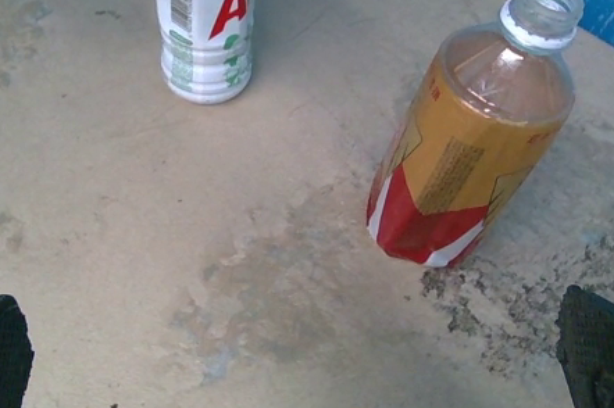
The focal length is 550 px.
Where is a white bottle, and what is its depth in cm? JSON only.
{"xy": [203, 15], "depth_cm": 33.7}
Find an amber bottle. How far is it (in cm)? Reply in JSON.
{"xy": [471, 140], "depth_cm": 24.7}
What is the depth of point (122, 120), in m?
0.387
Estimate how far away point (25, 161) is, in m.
0.358
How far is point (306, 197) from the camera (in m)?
0.363
